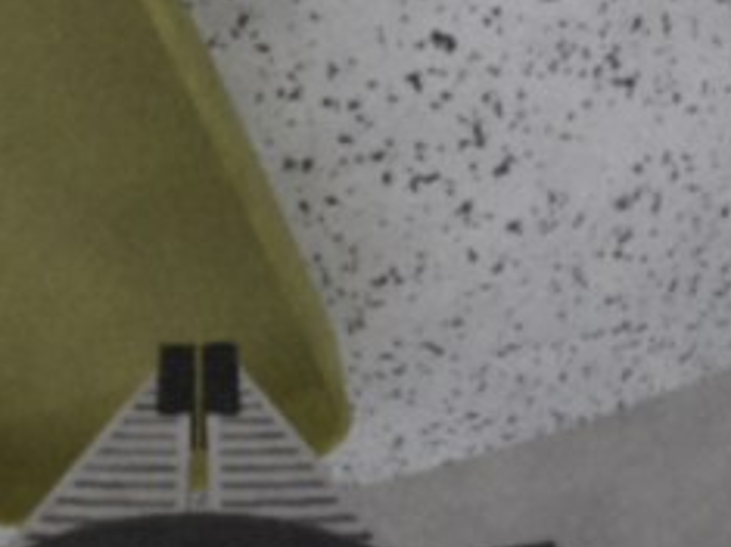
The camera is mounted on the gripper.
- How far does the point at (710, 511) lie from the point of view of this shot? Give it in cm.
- The distance from the camera to the point at (710, 511) is 31.6 cm.
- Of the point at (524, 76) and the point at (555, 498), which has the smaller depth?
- Depth-wise, of the point at (524, 76) and the point at (555, 498), the nearer is the point at (524, 76).
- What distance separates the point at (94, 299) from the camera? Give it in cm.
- From the viewpoint of this photo, the point at (94, 299) is 16.5 cm away.
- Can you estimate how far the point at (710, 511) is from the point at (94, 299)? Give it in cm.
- Measured in 3D, the distance from the point at (94, 299) to the point at (710, 511) is 31.5 cm.
